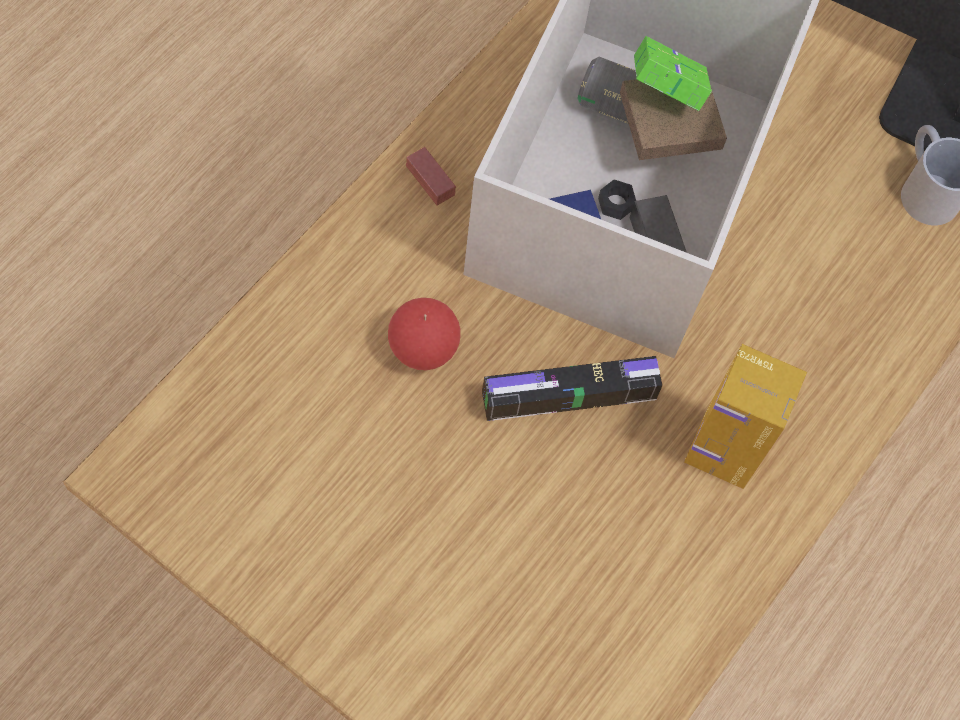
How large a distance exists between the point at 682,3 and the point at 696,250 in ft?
0.948

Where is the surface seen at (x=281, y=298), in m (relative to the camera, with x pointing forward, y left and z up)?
(1.708, 0.226, 0.070)

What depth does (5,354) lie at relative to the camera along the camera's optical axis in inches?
99.52

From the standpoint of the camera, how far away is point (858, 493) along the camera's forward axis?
2.519m

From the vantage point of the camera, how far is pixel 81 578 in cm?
238.2

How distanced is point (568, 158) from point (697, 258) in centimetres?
34.2

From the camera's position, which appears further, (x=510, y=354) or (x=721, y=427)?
(x=510, y=354)

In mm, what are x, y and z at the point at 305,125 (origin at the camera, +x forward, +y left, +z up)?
(2744, 319, 428)

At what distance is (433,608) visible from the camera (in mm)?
1574

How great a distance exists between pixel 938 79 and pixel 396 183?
692 mm

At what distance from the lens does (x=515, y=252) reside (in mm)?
1638

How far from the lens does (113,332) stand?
2556mm

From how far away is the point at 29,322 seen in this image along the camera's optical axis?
255.4 centimetres

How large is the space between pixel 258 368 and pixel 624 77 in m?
0.552

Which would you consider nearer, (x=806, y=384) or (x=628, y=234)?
(x=628, y=234)

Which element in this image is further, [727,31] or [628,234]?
[727,31]

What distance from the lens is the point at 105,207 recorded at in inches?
104.38

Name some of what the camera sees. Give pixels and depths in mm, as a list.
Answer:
- box (571,388): 1637 mm
